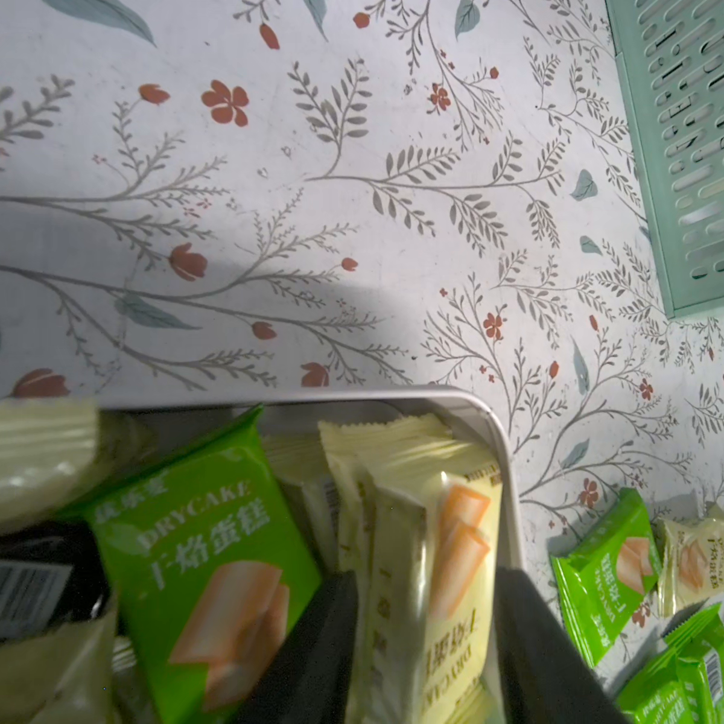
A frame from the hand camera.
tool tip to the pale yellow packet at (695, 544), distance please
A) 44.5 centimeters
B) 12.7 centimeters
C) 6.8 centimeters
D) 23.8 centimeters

D) 23.8 centimeters

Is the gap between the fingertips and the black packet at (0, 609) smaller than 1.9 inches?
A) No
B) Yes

A) No

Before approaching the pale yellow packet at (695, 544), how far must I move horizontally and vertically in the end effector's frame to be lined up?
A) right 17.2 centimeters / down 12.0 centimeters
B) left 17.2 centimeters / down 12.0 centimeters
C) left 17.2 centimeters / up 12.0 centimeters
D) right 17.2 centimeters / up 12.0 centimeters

A) right 17.2 centimeters / down 12.0 centimeters

